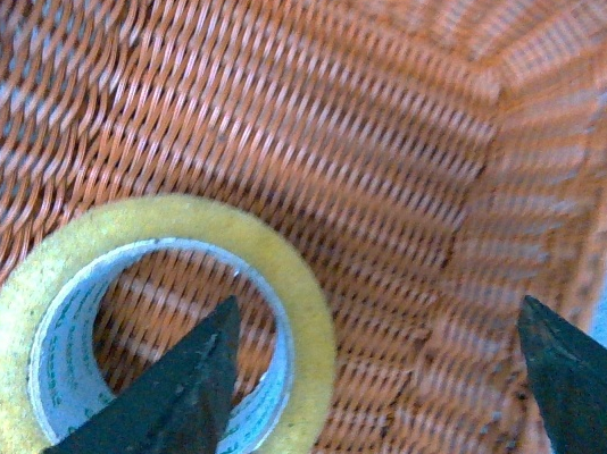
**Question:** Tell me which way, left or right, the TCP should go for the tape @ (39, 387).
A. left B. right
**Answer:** A. left

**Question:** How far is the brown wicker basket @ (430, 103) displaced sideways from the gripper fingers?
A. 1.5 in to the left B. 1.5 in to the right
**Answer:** B. 1.5 in to the right

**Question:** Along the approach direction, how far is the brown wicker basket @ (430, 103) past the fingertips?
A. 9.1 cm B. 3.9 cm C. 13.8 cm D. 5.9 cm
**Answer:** C. 13.8 cm

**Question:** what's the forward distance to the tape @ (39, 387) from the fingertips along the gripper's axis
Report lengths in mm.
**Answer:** 14 mm

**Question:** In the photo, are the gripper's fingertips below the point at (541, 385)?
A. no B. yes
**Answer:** A. no

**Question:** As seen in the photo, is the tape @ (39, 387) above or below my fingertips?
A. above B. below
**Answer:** B. below

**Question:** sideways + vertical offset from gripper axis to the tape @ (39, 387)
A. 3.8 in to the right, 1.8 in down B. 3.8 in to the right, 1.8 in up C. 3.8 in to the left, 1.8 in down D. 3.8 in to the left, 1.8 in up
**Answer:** C. 3.8 in to the left, 1.8 in down

